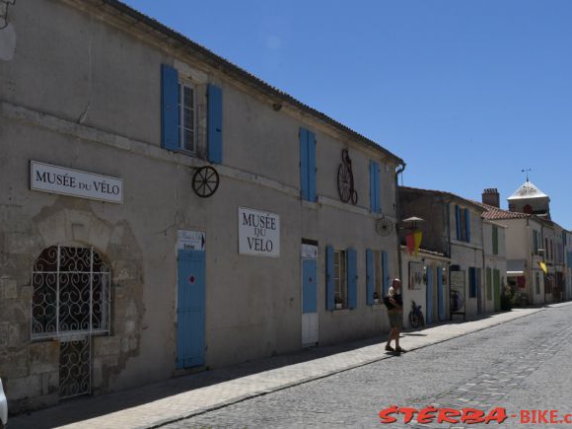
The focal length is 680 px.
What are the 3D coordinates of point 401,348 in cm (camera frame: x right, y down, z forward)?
(255, 296, 1493)

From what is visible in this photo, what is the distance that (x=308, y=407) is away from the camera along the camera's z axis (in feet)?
27.0

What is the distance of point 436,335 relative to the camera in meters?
18.8

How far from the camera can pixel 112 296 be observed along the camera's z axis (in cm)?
950

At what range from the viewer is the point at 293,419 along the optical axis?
749cm

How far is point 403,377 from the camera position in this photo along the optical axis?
10797mm

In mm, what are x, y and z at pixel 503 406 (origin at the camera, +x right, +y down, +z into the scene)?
(2564, 2267, 7985)

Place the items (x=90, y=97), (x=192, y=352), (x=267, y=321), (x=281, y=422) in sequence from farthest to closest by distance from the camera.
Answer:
1. (x=267, y=321)
2. (x=192, y=352)
3. (x=90, y=97)
4. (x=281, y=422)

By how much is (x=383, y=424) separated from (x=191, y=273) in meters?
5.10

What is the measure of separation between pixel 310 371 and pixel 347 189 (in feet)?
23.9

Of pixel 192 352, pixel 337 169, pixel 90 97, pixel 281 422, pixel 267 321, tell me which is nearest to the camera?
pixel 281 422

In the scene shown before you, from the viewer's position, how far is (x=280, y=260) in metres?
14.2

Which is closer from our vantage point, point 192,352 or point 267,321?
point 192,352

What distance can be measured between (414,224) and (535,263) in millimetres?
27432

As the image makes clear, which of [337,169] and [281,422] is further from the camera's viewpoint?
[337,169]

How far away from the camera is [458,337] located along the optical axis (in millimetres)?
18277

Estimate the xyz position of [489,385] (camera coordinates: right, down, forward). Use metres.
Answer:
(2.92, 2.44, 9.71)

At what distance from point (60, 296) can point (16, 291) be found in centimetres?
94

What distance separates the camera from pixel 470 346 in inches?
619

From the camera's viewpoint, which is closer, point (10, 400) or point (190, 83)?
point (10, 400)

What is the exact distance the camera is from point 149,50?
10.6 metres

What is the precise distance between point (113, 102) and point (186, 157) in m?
1.86

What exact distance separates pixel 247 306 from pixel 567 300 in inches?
1945
